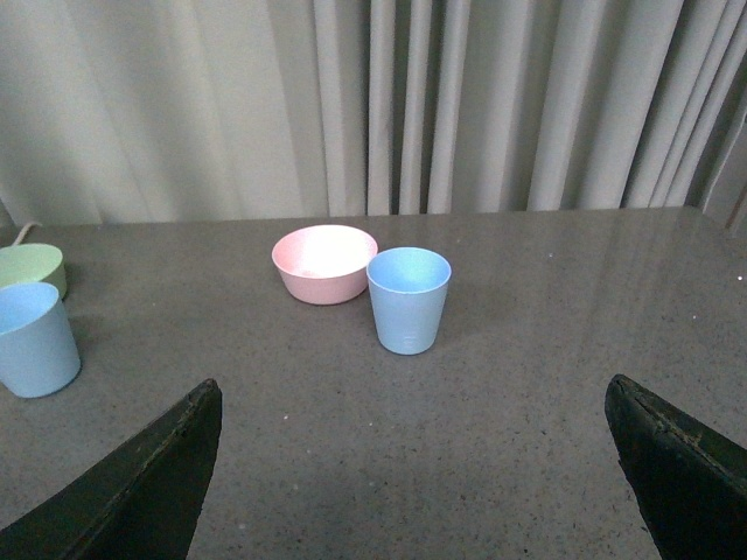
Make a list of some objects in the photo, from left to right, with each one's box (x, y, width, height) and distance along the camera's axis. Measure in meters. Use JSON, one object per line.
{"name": "light blue cup", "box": [0, 282, 81, 116], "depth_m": 0.383}
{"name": "white curtain", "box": [0, 0, 747, 225], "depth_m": 0.608}
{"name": "light green bowl", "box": [0, 244, 67, 54], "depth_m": 0.556}
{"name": "pink bowl", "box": [272, 224, 106, 80], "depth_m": 0.576}
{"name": "light blue cup", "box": [366, 247, 86, 108], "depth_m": 0.460}

